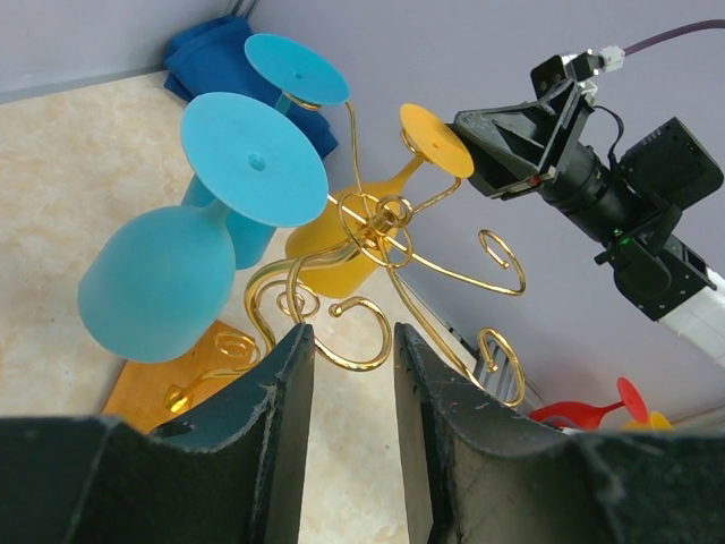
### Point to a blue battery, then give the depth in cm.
blue battery not found

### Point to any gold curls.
380,215

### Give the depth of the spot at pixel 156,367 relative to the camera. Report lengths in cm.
around 48.1 centimetres

